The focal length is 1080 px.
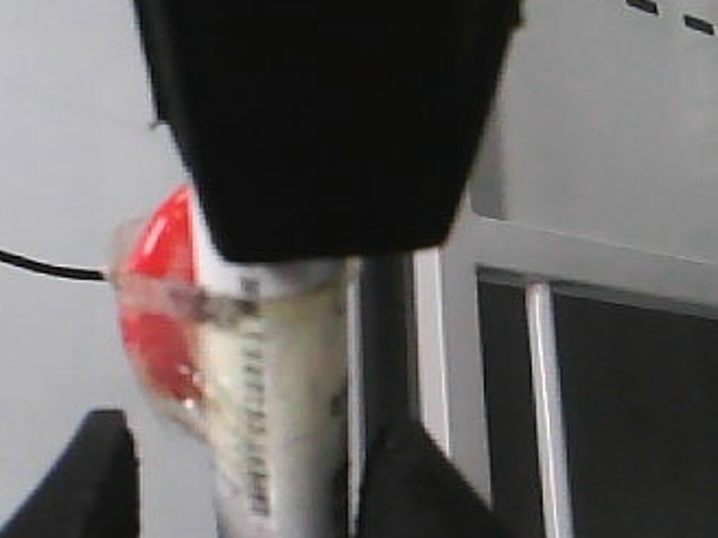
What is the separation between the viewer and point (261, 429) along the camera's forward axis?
0.347 ft

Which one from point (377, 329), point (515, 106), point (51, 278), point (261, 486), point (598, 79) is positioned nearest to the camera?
point (261, 486)

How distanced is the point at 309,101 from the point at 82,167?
0.817 ft

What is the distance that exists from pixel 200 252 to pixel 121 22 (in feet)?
0.835

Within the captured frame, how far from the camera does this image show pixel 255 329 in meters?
0.101

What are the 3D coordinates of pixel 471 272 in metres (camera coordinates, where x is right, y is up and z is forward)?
(0.040, -0.001, 0.398)

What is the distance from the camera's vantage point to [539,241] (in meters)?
0.423

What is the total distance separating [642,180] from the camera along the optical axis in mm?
485

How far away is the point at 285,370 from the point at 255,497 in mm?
15

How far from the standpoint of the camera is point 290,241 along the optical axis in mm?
92

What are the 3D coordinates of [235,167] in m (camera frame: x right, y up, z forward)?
(-0.010, 0.008, 0.085)

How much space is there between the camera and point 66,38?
1.061 ft

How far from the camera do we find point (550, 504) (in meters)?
0.408

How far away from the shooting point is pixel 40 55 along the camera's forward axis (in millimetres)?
317

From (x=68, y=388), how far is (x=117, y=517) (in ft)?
0.711

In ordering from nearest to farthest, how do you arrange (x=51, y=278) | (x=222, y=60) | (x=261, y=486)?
(x=222, y=60) < (x=261, y=486) < (x=51, y=278)

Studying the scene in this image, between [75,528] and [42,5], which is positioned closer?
[75,528]

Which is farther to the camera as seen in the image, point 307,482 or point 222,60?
point 307,482

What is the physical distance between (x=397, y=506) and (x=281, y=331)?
0.061ft

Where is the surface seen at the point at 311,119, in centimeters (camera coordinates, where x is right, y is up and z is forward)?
(-0.4, 1.2, 8.4)

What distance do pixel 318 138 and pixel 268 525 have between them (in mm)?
45

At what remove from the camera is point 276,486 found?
10.9 centimetres
